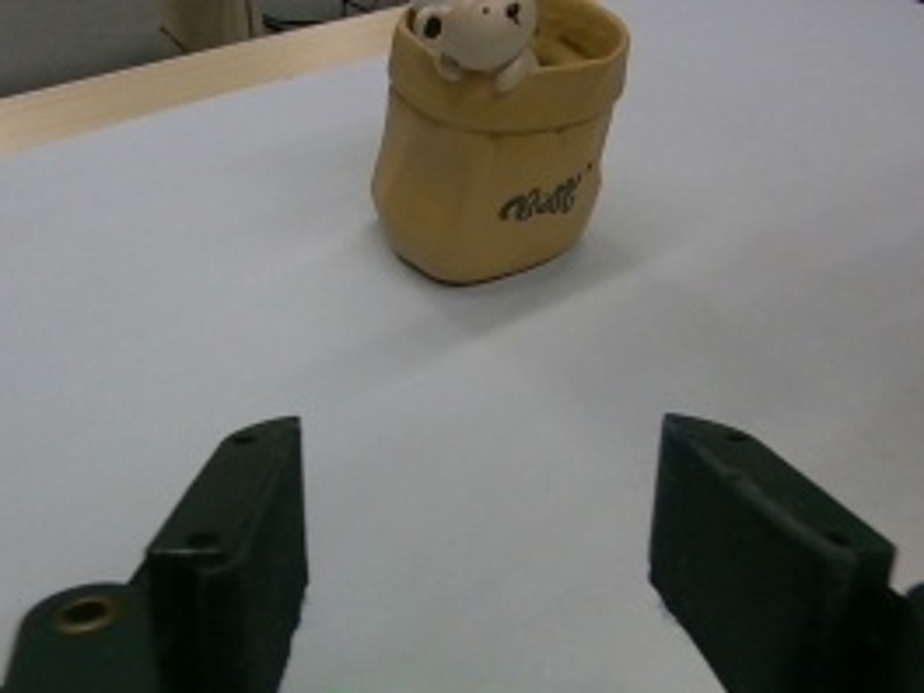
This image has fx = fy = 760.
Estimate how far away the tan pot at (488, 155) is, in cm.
25.9
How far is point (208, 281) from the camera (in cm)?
27.4
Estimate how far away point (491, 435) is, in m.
0.231
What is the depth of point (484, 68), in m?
0.216
